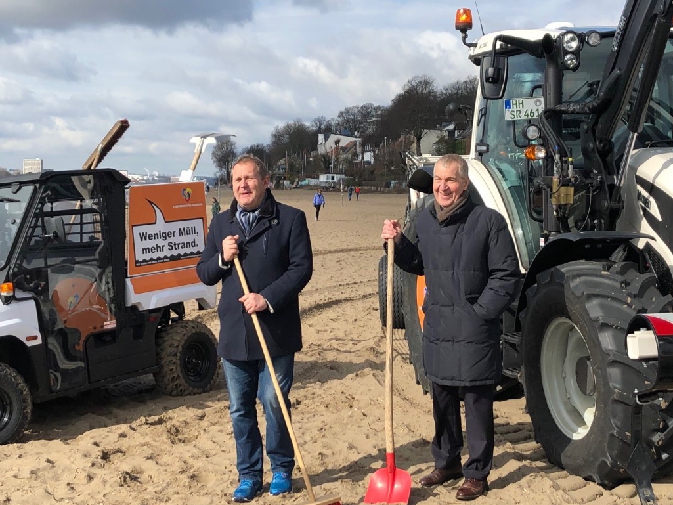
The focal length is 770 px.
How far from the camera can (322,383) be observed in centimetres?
699

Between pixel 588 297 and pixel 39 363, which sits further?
pixel 39 363

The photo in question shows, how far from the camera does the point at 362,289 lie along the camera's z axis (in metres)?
12.7

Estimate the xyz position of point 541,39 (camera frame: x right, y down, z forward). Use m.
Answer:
(1.40, -1.45, 5.17)

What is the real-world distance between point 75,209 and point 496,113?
11.0 ft

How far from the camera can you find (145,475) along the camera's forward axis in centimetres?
482

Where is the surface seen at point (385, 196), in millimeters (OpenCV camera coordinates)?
(3736, -4340, 58704)

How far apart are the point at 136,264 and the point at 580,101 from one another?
368 cm

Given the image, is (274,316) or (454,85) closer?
(274,316)

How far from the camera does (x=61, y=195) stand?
5962 mm

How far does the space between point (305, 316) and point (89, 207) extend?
4726 millimetres

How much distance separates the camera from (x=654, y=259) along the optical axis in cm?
428

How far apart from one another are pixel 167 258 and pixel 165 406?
1.23m

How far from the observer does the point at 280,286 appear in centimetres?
418

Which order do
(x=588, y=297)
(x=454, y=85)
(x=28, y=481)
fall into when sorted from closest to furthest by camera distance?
(x=588, y=297) → (x=28, y=481) → (x=454, y=85)

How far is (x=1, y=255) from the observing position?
570 cm

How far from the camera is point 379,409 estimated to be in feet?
20.0

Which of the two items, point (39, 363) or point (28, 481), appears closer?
point (28, 481)

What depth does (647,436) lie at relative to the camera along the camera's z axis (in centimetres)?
370

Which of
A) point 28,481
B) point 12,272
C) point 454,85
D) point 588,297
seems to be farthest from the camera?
point 454,85

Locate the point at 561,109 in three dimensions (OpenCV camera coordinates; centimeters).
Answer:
(144, -91, 485)

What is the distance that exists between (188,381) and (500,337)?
3218 millimetres

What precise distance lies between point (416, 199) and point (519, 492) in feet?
16.4
